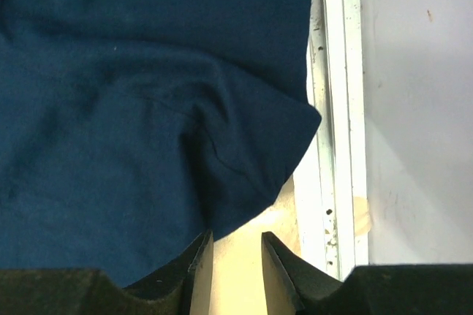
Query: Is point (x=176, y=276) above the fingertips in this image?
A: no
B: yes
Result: A
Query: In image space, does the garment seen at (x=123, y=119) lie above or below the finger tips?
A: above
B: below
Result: A
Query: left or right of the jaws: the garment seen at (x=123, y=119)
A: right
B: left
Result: B
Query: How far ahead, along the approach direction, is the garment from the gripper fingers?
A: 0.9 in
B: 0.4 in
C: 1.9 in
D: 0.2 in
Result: C
